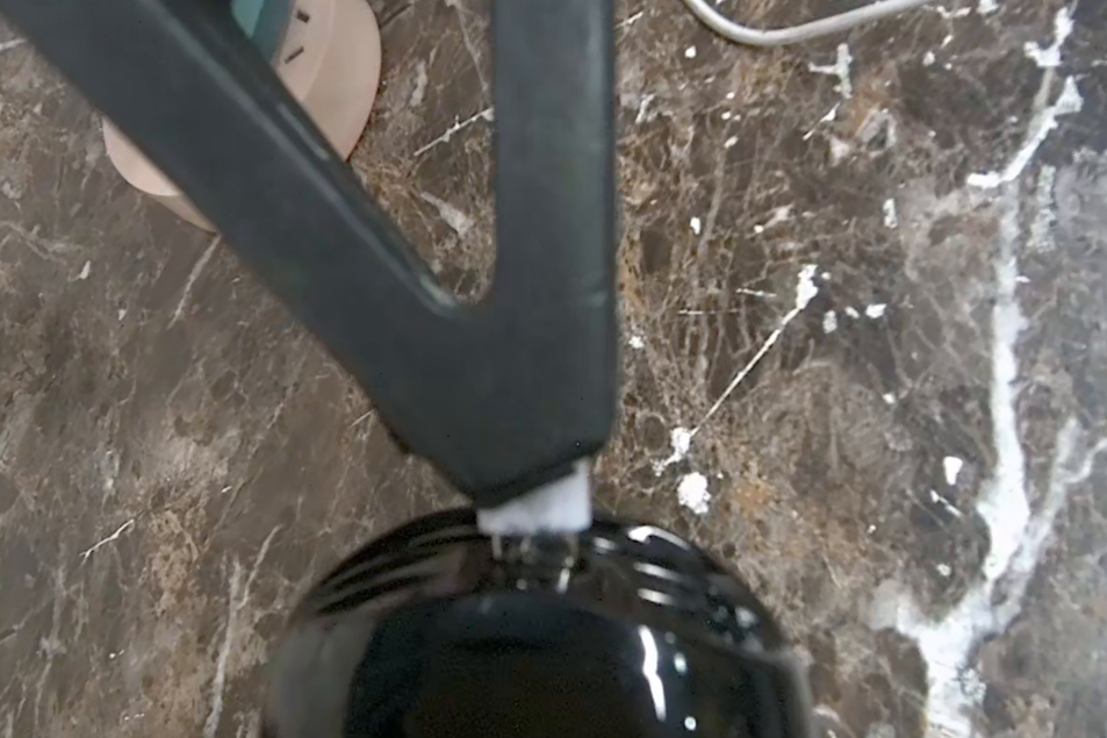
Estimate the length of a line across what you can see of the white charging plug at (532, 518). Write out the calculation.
True span ≈ 1.0 cm
Edges: (493, 538), (591, 490)
Apparent span = sqrt((591 - 493)^2 + (538 - 490)^2) = 109 px
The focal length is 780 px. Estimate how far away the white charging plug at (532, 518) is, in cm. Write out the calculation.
Distance = focal length * true span / apparent span = 780 * 1.0 / 109 = 7.2 cm
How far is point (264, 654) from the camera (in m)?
0.232
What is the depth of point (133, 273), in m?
0.298
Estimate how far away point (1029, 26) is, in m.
0.193
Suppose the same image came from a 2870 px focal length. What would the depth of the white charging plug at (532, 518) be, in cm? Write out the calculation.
Distance = focal length * true span / apparent span = 2870 * 1.0 / 109 = 26.3 cm
